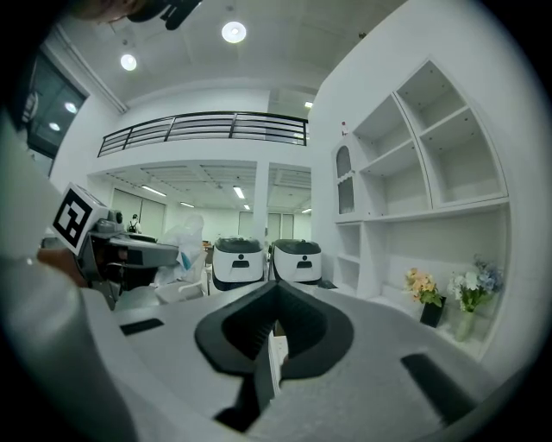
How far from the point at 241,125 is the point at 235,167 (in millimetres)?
943

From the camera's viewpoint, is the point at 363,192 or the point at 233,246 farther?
the point at 233,246

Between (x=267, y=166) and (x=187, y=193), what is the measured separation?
4.329 m

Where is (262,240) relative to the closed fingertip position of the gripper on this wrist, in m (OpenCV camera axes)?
(-0.235, 0.326, 1.926)

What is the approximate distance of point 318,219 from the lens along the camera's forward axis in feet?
6.192

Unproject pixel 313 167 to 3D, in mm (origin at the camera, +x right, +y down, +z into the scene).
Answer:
(631, -878, 2189)

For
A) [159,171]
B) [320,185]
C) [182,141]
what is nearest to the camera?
[320,185]

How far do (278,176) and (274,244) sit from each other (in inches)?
77.00

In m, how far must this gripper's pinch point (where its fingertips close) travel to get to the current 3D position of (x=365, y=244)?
0.811

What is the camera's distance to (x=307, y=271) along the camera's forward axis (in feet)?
4.289

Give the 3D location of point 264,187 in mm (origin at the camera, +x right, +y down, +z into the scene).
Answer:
(-227, -483, 2146)

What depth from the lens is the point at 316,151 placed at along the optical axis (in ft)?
6.756

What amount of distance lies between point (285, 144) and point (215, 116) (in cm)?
177.3

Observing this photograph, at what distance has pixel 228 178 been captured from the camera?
3405 mm

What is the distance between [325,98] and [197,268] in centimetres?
302.2

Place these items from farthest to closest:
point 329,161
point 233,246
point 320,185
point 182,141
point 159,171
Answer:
point 159,171, point 182,141, point 320,185, point 329,161, point 233,246

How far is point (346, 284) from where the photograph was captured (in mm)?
918

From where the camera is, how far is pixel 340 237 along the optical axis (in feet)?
3.186

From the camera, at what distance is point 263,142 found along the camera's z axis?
222.5 cm

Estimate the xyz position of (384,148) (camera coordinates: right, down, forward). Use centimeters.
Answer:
(78.2, -49.8, 73.8)

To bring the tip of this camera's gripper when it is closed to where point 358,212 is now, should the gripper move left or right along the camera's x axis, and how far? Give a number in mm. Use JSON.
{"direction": "right", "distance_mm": 511}

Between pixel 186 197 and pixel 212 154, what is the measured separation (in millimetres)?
4040

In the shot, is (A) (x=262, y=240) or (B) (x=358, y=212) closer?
(B) (x=358, y=212)

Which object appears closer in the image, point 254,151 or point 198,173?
point 254,151

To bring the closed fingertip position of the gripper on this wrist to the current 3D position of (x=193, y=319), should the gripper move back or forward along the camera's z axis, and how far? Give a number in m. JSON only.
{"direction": "back", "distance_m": 0.064}

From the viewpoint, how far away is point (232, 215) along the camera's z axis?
5.882 m

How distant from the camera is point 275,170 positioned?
9.432 feet
